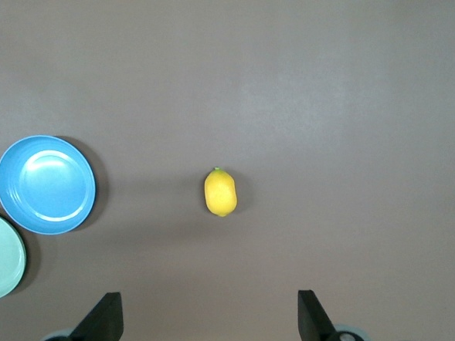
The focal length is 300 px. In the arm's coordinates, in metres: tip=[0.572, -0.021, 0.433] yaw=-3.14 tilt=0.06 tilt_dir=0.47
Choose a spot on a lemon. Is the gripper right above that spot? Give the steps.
Lemon: at (221, 196)
Going straight down, the gripper lands at: (233, 188)
Gap right in the picture ≈ -0.022 m
Gap up in the picture ≈ -0.012 m
Picture right, in the arm's axes = (cos(yaw), sin(yaw)) = (cos(-3.14), sin(-3.14)) = (-1.000, -0.002)
Picture up, in the arm's axes = (-sin(yaw), cos(yaw)) = (0.002, -1.000)
Move = gap right · picture right + gap up · picture up = -0.022 · (-1.000, -0.002) + (-0.012) · (0.002, -1.000) = (0.022, 0.012) m
New position = tip + move = (0.572, -0.021) + (0.022, 0.012) = (0.594, -0.009) m
Length of the move = √(0.022² + 0.012²) = 0.025 m
Lined up (within 0.02 m)? 0.025 ≥ 0.02, so no
